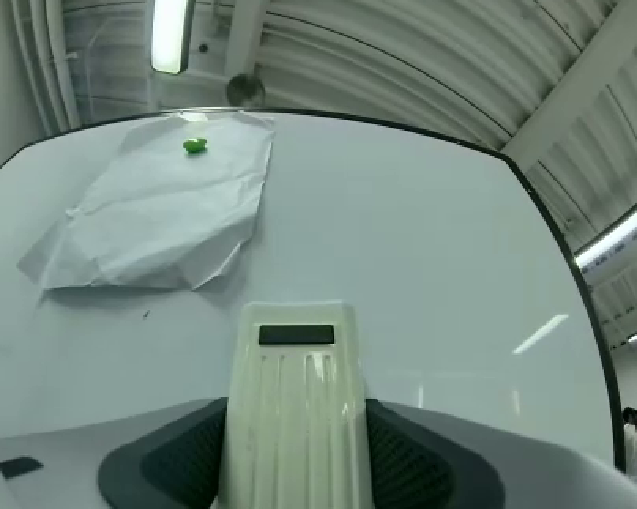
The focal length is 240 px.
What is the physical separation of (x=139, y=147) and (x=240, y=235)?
250 mm

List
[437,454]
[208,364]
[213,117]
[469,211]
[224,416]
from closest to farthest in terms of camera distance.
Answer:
1. [437,454]
2. [224,416]
3. [208,364]
4. [469,211]
5. [213,117]

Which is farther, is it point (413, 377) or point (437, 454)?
point (413, 377)

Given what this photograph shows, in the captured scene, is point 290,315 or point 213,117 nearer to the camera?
point 290,315

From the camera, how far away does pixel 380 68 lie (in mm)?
1190

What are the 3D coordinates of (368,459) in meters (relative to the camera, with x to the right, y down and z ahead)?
(0.019, 0.071, 0.066)

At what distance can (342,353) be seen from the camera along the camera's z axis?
0.087 metres

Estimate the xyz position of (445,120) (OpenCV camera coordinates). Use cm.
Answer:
(80.4, -85.5, 135.2)

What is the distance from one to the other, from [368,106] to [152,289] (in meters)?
1.604

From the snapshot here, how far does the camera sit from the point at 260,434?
67 millimetres

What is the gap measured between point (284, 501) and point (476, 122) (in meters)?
1.872

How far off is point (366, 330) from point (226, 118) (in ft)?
1.149

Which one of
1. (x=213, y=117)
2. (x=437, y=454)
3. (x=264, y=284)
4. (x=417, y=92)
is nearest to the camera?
(x=437, y=454)

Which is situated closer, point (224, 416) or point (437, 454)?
point (437, 454)

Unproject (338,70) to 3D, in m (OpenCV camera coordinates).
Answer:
(0.129, -1.067, 1.223)

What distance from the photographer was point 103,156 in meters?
0.255

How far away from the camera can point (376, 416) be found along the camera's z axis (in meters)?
0.072

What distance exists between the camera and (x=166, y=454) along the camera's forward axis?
0.042 meters

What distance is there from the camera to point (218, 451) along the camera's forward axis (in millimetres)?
65

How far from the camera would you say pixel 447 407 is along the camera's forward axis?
0.105 metres

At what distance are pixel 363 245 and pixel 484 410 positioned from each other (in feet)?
0.429

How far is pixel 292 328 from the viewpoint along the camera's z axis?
9.3 centimetres

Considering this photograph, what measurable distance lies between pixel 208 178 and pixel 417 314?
211 millimetres
